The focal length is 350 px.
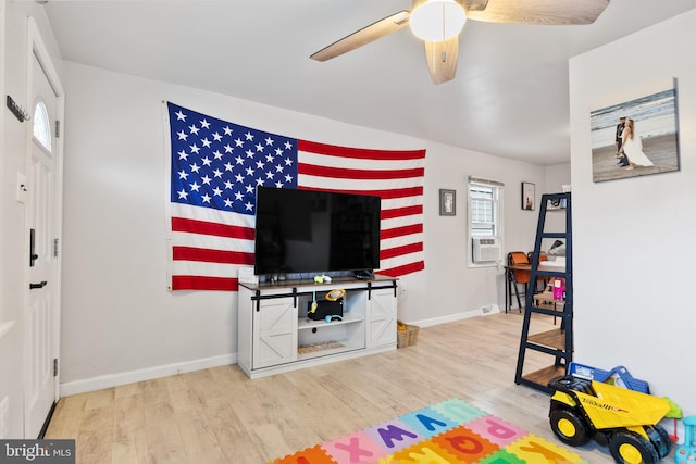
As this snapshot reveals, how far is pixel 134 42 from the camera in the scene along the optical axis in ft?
8.09

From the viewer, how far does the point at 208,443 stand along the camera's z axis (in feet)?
6.82

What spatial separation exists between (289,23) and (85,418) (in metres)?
2.89

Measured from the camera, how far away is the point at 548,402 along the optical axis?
2.60 metres

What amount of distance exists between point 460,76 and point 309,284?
2249 millimetres

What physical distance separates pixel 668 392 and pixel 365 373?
2.06 metres

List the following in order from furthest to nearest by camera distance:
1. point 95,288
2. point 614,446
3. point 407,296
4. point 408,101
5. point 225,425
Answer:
point 407,296, point 408,101, point 95,288, point 225,425, point 614,446

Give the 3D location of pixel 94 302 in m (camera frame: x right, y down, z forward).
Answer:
(-1.99, 0.55, 2.78)

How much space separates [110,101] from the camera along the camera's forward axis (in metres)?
2.87

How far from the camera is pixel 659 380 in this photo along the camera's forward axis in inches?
85.1

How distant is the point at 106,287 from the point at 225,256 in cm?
95

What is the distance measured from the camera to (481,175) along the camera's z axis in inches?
217

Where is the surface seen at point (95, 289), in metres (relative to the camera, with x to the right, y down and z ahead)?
(-1.99, 0.45, 2.79)

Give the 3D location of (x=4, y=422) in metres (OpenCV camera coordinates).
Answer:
(-1.41, 0.78, 1.46)

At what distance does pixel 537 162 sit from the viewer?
6203 mm

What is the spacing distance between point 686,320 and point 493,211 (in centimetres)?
385

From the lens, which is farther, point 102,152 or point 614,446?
point 102,152

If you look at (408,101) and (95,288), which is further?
(408,101)

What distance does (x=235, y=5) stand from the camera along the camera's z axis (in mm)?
2049

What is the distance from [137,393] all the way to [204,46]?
2624mm

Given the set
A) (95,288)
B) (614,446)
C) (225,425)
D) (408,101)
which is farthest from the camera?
(408,101)

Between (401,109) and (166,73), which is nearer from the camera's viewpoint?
(166,73)

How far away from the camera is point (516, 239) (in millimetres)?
6059
